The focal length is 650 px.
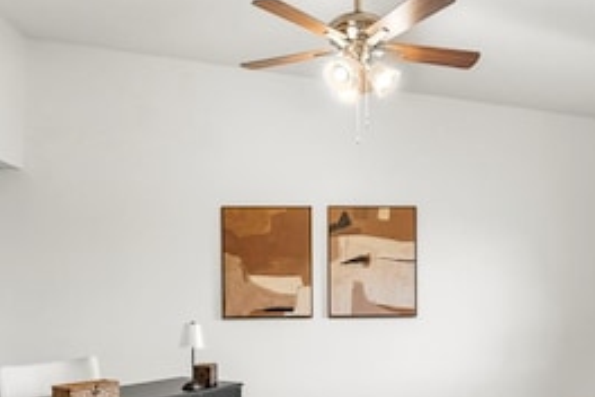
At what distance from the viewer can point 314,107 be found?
4797 millimetres

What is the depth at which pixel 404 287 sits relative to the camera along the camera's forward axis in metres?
4.54

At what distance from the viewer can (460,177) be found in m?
4.67

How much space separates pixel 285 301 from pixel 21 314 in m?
1.84

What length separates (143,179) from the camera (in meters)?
4.79

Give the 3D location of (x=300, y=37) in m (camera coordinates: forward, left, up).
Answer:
(4.24, -0.04, 0.96)

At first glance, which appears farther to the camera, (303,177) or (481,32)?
(303,177)

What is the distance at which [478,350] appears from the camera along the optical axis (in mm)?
4474

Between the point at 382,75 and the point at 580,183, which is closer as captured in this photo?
the point at 382,75

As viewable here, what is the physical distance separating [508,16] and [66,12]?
104 inches

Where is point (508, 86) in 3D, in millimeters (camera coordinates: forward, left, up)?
(4348, -1402, 714)

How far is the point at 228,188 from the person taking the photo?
4743 millimetres

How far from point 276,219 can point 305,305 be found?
2.09 ft

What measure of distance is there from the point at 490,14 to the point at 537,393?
2620 mm

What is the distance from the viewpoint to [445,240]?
15.1 ft

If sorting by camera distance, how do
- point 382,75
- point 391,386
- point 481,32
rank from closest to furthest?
point 382,75 < point 481,32 < point 391,386

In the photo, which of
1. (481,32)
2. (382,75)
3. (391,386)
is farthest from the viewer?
(391,386)

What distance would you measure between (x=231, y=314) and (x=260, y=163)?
42.8 inches

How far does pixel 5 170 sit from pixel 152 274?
4.07 ft

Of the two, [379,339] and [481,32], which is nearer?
[481,32]

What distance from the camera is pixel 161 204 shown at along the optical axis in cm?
475

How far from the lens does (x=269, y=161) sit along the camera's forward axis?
4.76 metres

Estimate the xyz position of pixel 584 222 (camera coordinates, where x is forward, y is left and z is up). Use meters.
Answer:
(4.57, -2.08, -0.18)
